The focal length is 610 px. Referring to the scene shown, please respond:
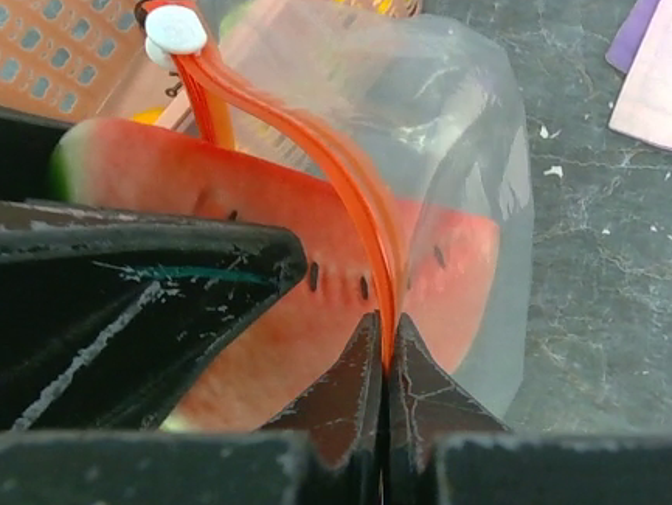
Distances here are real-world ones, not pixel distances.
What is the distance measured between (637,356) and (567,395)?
0.146 feet

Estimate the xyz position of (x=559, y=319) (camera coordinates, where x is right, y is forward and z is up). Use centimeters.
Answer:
(12.8, 33.6, -3.8)

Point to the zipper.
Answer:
(309, 151)

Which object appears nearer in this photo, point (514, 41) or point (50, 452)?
point (50, 452)

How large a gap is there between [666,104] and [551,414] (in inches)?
7.44

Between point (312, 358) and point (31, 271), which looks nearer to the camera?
point (31, 271)

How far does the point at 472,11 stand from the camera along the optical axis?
376mm

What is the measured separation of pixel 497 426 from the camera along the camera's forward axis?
0.264 feet

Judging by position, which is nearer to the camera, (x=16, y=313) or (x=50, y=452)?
(x=50, y=452)

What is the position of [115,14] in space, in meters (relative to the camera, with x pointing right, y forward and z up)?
(-0.140, 0.400, 0.152)

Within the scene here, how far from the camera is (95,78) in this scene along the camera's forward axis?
1.369ft

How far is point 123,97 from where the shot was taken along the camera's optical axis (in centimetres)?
42.7

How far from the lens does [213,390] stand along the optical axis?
147mm

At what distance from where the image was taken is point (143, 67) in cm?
42.6

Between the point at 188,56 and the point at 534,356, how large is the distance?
26.0cm

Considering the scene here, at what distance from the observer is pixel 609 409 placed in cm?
32.3

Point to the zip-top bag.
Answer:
(433, 94)

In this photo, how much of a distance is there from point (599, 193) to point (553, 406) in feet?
0.411

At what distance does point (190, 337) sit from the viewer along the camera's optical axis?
0.121 meters
